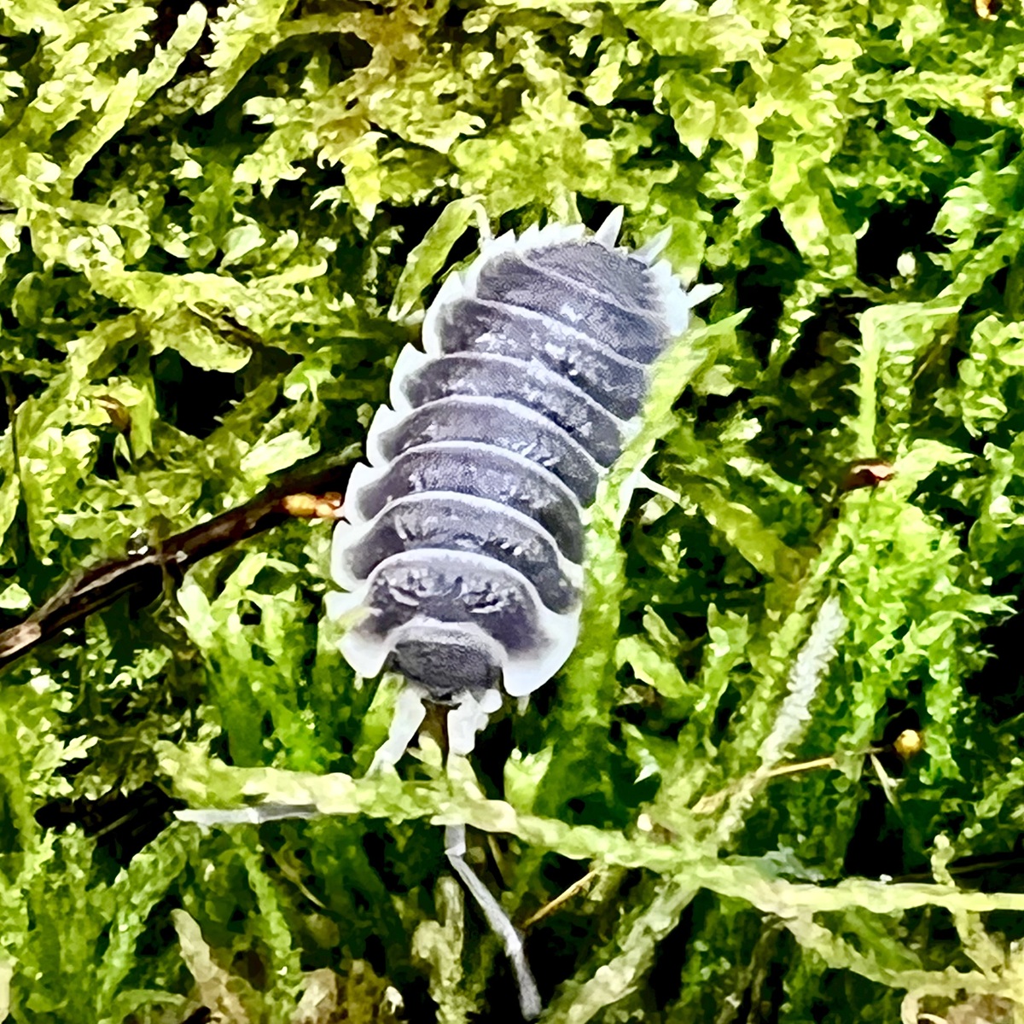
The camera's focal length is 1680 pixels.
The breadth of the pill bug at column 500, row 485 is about 0.7 cm.
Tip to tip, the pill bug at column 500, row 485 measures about 2.3 cm.
